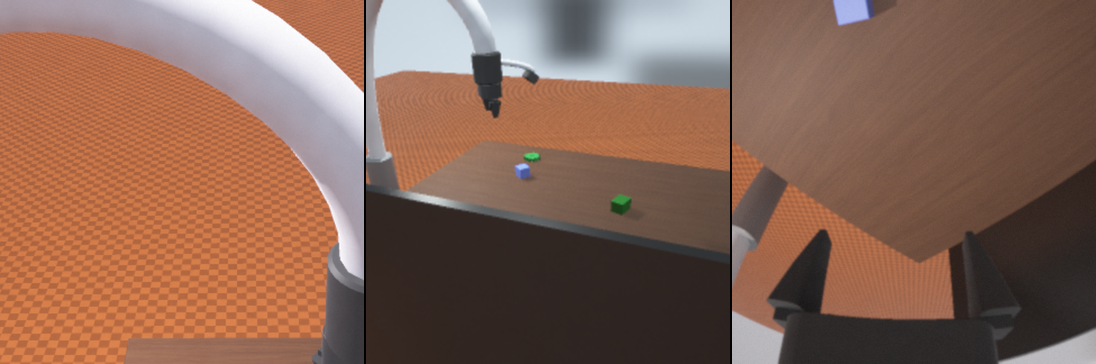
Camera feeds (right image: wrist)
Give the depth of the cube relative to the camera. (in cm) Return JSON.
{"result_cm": 20.7}
